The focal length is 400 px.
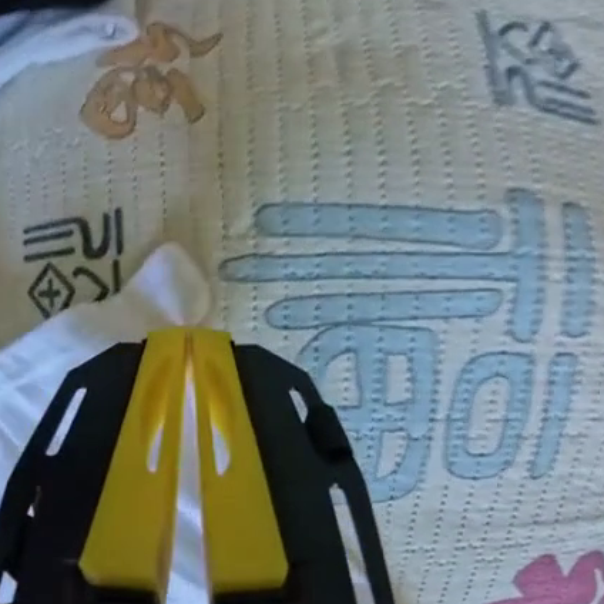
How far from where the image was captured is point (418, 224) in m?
0.164

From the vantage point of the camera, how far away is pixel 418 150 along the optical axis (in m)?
0.163

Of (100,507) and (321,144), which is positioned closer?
(100,507)

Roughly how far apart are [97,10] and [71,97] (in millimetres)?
48

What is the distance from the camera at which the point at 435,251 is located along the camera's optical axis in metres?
0.164

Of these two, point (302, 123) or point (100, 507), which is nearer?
point (100, 507)

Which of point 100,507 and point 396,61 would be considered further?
point 396,61

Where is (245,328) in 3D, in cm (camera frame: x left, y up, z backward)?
(2.4, -1.1, -17.2)

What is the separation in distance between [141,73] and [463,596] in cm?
31.3

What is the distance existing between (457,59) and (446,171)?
56mm

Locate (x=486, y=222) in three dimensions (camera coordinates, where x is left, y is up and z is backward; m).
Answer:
(-0.077, 0.033, -0.162)

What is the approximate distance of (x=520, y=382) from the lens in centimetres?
16.8

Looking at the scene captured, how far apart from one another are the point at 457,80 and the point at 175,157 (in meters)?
0.130

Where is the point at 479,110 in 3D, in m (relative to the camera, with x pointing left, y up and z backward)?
(-0.081, 0.082, -0.162)

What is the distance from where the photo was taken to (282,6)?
0.541 ft

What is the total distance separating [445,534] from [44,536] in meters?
0.188

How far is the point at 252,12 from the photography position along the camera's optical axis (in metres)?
0.165

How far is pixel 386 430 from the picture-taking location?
174 mm

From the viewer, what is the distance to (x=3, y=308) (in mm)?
178

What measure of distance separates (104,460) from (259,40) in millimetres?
182

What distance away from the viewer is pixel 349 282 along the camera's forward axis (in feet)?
0.551
